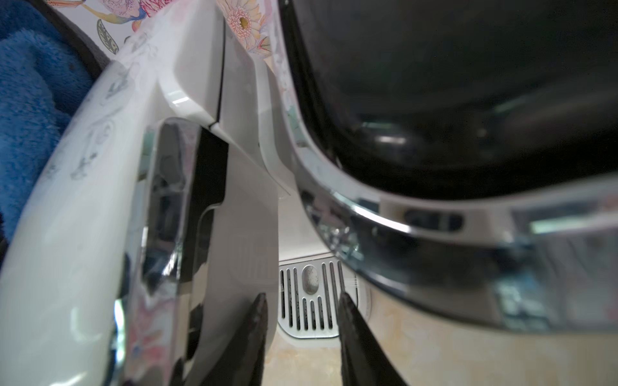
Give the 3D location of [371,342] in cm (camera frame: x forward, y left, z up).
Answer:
(6.7, -2.1, -4.5)

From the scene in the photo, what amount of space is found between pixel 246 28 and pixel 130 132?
1.571 feet

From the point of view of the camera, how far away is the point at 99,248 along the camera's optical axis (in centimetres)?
6.8

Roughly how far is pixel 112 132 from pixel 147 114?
0.018 metres

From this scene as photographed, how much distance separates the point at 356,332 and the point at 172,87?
10.7 centimetres

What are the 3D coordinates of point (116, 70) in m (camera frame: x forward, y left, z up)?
(0.109, 0.094, 0.054)

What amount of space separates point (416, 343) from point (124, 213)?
0.250m

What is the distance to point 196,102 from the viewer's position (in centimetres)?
8.5

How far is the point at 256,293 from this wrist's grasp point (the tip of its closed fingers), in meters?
0.022

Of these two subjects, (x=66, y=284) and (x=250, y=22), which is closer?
(x=66, y=284)

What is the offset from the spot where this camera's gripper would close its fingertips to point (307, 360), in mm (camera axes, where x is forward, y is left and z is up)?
(142, -5, -129)

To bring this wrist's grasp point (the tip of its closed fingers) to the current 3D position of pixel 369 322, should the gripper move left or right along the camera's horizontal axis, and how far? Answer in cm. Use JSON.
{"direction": "right", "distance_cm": 7.0}

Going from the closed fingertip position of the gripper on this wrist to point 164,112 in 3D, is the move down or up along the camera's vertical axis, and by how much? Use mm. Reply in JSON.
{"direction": "up", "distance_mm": 77}

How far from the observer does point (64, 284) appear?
65 millimetres

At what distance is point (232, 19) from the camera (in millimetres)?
443

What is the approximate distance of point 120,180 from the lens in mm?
76

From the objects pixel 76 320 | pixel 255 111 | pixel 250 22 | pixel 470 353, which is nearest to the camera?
pixel 76 320

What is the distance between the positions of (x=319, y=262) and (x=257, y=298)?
180 mm

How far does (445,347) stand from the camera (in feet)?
0.635

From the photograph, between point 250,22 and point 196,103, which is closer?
point 196,103

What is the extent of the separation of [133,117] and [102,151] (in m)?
0.017

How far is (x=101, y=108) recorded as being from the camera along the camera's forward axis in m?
0.098

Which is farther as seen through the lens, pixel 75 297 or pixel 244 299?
pixel 244 299

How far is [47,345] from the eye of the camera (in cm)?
5.9

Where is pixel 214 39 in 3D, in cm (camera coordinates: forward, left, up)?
(10.9, 4.4, 6.8)

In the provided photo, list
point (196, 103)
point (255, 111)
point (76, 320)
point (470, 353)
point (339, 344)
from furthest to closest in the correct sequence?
point (339, 344)
point (470, 353)
point (255, 111)
point (196, 103)
point (76, 320)

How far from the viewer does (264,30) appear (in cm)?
46.0
